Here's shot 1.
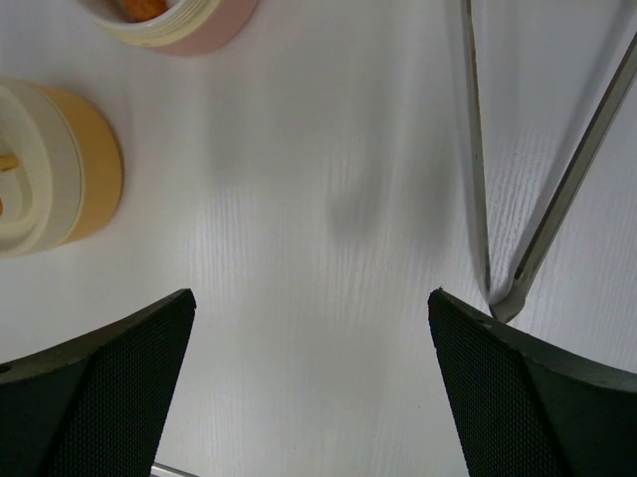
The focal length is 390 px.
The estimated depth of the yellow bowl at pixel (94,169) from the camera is 26.2 cm.
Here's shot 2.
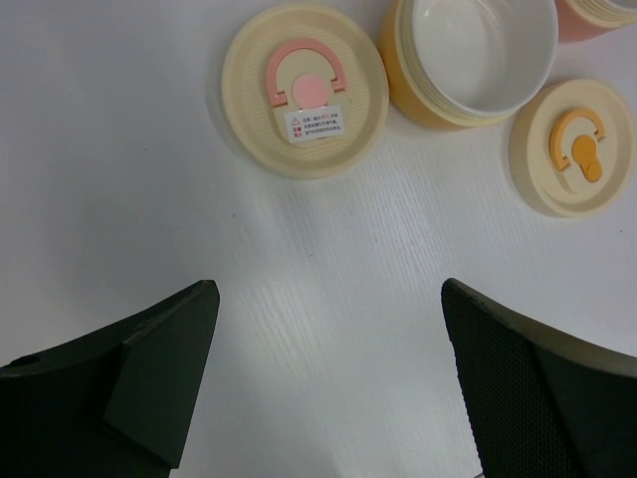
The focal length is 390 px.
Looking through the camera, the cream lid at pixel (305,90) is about 25.8 cm away.
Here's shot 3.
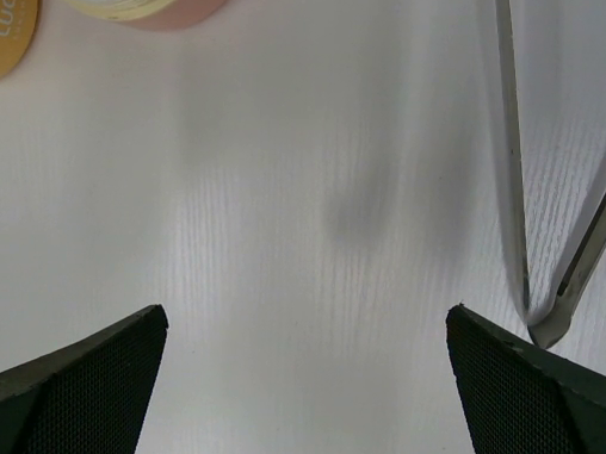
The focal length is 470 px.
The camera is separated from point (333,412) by 27.3 cm.
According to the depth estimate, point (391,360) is 25.7 cm from the camera.
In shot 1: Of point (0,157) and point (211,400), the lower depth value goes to point (0,157).
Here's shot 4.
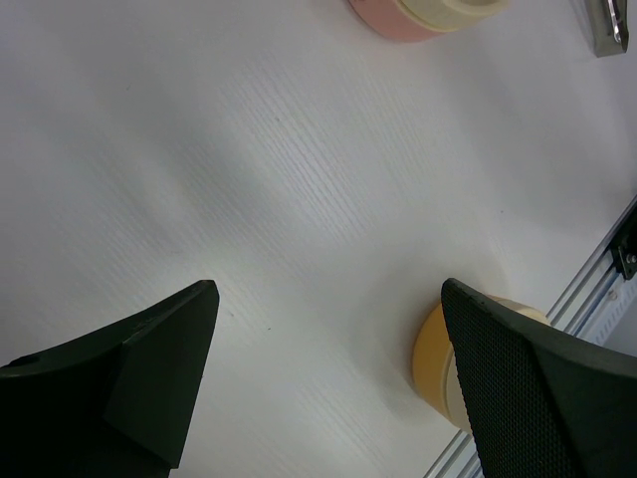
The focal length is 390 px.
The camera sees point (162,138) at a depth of 21.6 cm.
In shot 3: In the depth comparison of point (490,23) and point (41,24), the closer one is point (490,23).
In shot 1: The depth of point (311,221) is 25.6 cm.
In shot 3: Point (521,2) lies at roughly 20.9 cm from the camera.
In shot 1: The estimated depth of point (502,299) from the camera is 23.3 cm.
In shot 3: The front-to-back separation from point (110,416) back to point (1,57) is 16.7 cm.
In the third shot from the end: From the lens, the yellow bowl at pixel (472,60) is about 30.5 cm away.
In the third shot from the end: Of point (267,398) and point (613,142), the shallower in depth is point (267,398).
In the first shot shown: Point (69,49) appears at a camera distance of 27.8 cm.
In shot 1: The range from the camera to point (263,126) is 25.1 cm.
